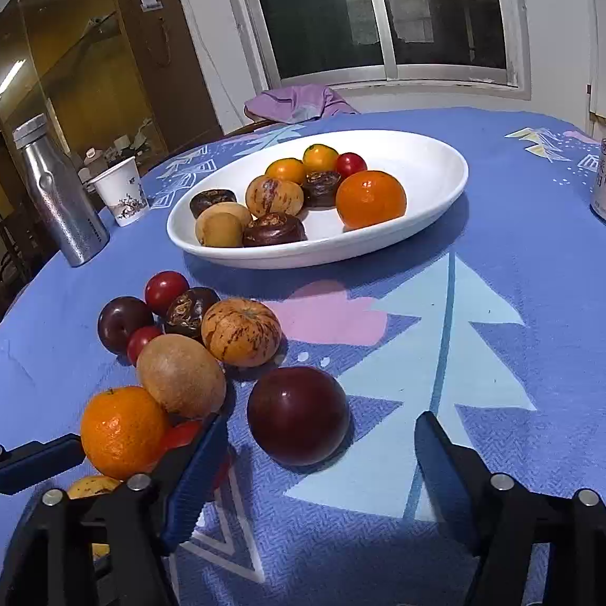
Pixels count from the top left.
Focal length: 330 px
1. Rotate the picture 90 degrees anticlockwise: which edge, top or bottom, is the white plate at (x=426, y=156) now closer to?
top
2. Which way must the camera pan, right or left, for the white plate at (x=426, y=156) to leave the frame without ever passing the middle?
left
